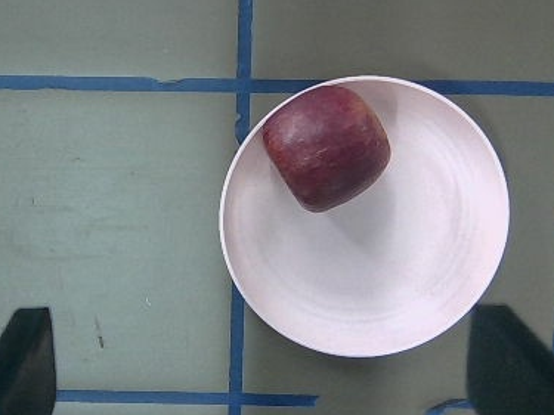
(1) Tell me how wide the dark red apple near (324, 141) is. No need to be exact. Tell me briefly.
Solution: 0.07 metres, roughly.
